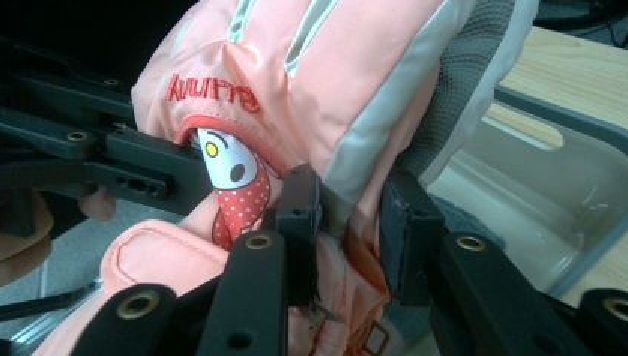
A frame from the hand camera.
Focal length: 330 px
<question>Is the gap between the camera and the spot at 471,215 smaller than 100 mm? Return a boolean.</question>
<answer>False</answer>
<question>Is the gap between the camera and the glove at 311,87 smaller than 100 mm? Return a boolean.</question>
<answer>True</answer>
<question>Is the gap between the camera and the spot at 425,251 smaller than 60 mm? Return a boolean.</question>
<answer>False</answer>
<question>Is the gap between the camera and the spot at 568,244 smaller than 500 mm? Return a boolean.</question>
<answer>True</answer>
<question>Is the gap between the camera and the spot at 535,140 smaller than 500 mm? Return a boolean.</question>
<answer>True</answer>
